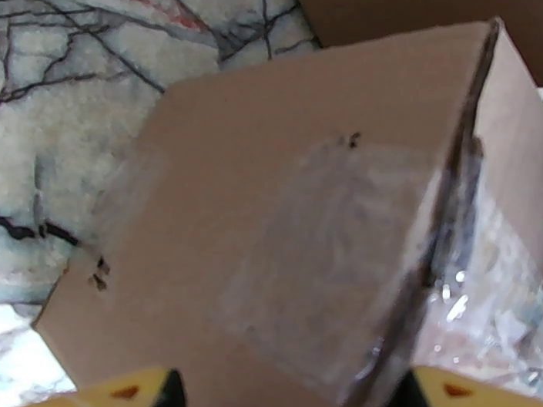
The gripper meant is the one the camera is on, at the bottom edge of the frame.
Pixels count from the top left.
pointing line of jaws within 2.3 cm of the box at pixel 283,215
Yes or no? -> Yes.
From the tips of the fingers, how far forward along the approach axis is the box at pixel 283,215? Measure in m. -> 0.038
